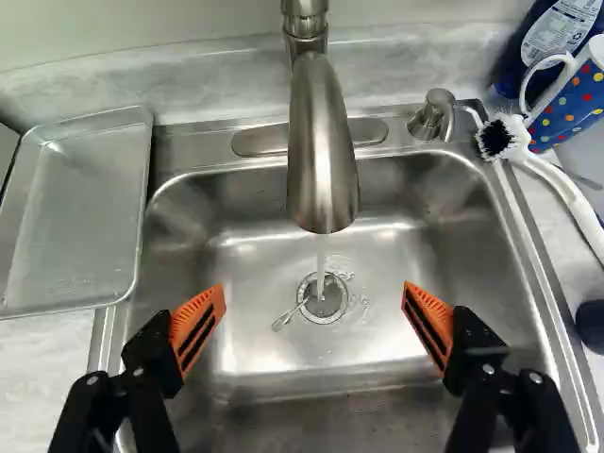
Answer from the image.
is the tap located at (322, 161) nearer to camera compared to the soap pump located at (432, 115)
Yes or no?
yes
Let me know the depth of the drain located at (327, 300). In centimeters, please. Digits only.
51.0
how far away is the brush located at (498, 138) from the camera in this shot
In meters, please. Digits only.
0.328
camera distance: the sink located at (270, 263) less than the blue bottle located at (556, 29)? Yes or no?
no
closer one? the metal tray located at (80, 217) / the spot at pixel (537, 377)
spot at pixel (537, 377)
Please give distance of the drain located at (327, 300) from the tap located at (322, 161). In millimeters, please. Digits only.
422
